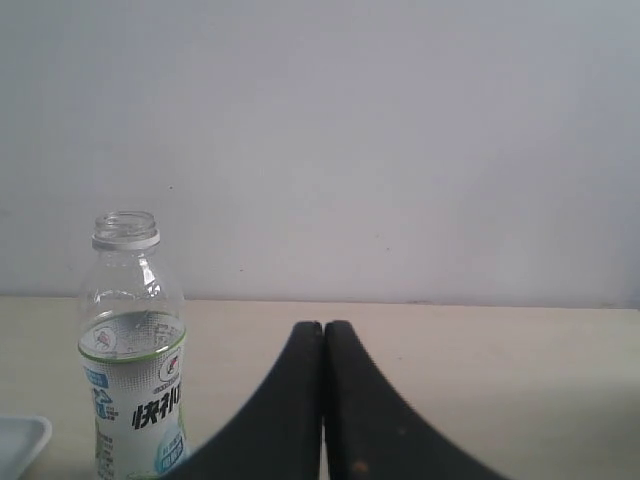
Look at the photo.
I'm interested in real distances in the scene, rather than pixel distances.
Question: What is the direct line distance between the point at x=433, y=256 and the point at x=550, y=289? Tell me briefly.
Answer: Best guess: 187mm.

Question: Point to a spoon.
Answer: I can't find the spoon in this picture.

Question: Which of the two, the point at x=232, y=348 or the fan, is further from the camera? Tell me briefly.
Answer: I don't see any fan in this image.

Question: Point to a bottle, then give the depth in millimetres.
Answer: x=133, y=350, 305mm

